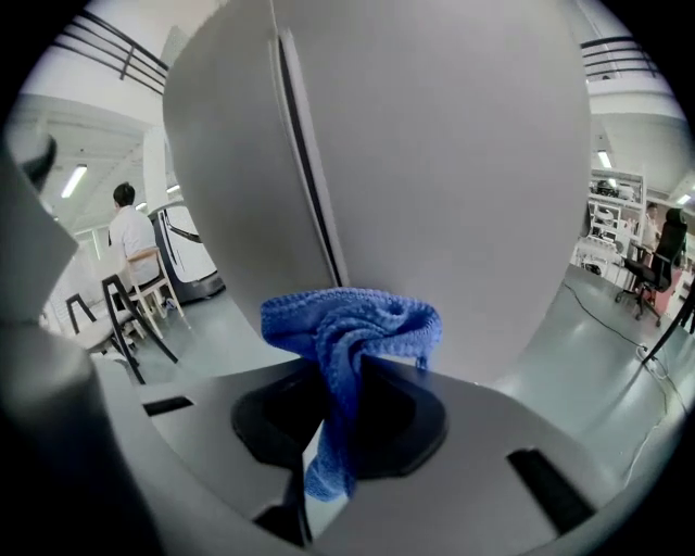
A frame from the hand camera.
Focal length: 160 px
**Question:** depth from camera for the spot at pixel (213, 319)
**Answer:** 112.7 cm

